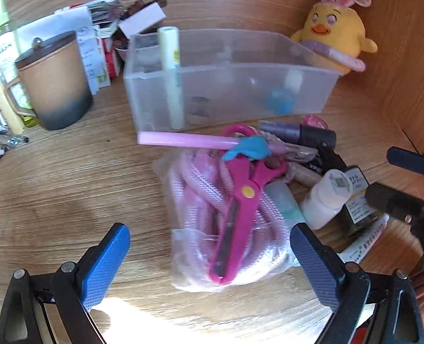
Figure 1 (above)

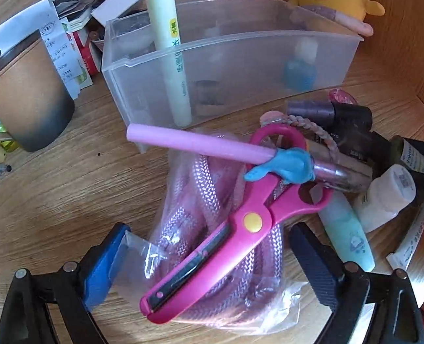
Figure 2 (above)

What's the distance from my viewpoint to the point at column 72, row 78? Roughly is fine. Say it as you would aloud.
twenty centimetres

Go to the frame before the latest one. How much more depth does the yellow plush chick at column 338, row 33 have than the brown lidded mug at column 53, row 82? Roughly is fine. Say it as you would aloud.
ten centimetres

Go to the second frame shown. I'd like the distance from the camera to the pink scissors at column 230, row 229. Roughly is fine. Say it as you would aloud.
nine centimetres

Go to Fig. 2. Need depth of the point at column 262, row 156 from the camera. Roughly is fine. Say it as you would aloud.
nine centimetres

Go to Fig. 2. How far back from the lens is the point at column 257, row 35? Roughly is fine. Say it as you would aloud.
eleven centimetres

